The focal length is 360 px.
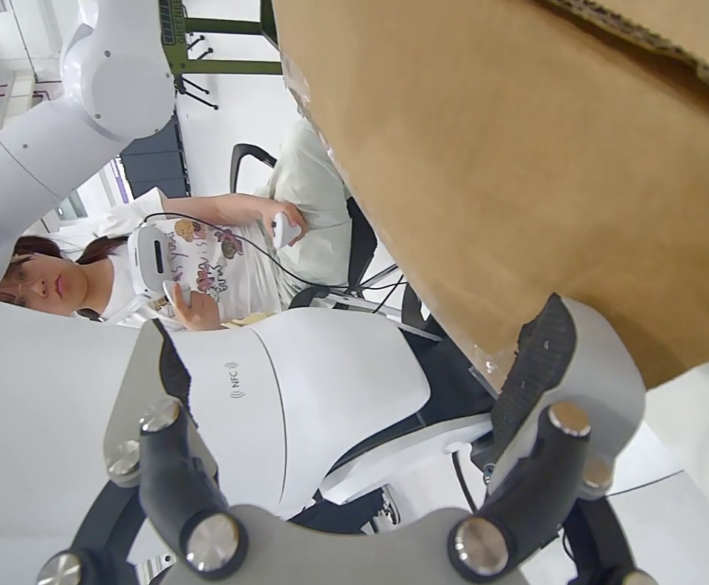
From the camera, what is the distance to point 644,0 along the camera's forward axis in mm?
65

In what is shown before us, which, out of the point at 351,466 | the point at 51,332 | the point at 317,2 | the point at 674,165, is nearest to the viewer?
the point at 674,165

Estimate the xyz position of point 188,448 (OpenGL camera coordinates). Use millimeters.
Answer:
(-36, -34, -76)

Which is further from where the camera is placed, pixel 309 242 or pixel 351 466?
pixel 309 242

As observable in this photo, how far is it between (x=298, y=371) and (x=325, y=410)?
0.157 feet

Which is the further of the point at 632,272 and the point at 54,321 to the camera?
the point at 54,321

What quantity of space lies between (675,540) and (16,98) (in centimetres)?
774.2

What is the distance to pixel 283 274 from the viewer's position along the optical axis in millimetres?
872

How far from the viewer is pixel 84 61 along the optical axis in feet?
1.102

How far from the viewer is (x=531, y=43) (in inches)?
3.31

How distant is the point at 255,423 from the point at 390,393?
0.144m

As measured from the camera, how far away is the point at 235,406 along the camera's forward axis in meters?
0.322

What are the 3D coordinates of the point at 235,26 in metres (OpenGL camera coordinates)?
(-0.322, 0.716, -0.937)

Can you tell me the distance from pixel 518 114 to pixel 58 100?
0.480 metres

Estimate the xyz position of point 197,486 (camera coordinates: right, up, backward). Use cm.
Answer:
(-3.1, -3.8, -6.7)

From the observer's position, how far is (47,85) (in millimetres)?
4998

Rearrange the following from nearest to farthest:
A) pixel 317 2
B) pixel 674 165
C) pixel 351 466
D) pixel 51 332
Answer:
pixel 674 165 → pixel 317 2 → pixel 51 332 → pixel 351 466

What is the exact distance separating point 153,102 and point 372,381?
0.390m

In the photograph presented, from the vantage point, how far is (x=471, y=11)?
0.095 meters

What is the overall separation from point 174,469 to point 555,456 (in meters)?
0.074

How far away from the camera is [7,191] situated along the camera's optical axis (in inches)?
13.83

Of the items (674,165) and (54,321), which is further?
(54,321)

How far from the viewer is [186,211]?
81.2 cm
